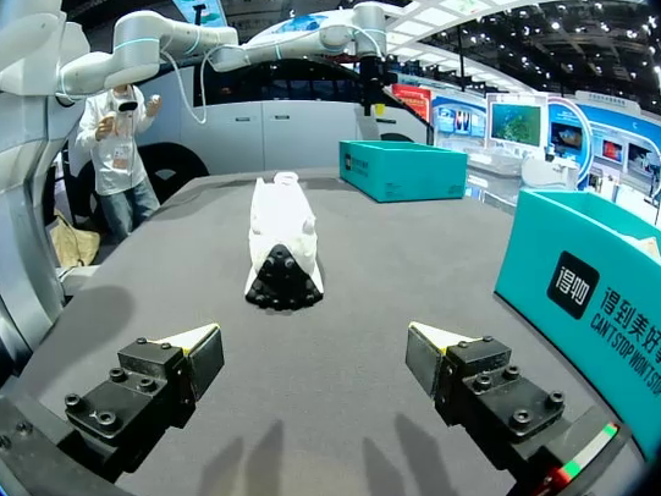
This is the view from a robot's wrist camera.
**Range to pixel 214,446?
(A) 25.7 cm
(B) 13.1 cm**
B

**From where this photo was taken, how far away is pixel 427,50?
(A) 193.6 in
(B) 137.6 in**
A

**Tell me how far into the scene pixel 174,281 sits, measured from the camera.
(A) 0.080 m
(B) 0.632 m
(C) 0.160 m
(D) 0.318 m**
D

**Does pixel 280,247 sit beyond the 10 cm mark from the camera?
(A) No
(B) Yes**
B

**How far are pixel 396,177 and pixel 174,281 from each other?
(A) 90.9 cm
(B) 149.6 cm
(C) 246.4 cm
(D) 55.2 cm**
D

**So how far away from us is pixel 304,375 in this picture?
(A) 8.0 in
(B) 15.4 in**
A

